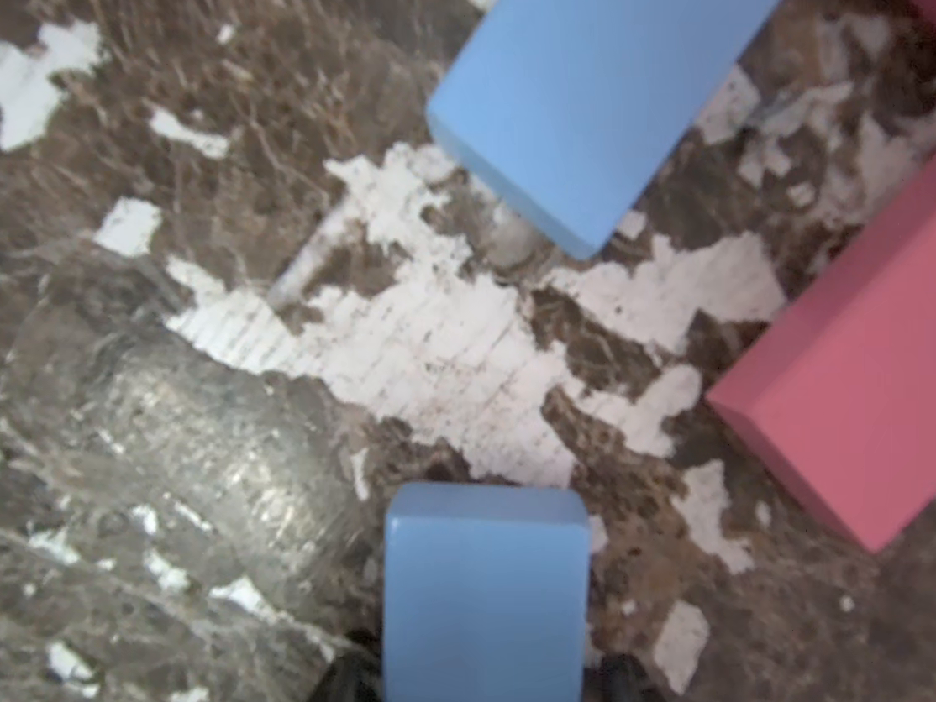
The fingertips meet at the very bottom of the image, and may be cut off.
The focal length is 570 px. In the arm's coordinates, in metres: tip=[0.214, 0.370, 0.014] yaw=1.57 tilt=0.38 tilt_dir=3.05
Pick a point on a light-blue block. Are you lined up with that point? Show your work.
Light-blue block: at (485, 578)
Spot straight below the gripper: (485, 689)
Error right in the picture ≈ -0.001 m
Error up in the picture ≈ 0.025 m
Picture right, in the arm's axes = (cos(yaw), sin(yaw)) = (cos(1.57), sin(1.57)) = (0.001, 1.000)
Picture up, in the arm's axes = (-sin(yaw), cos(yaw)) = (-1.000, 0.001)
Move = error right × picture right + error up × picture up = -0.001 × (0.001, 1.000) + 0.025 × (-1.000, 0.001) = (-0.025, -0.001) m
Goal = tip + move = (0.214, 0.370) + (-0.025, -0.001) = (0.189, 0.369) m
Distance to move = √((-0.025)² + (-0.001)²) = 0.025 m
Lined up (within 0.02 m)? 0.025 ≥ 0.02, so no
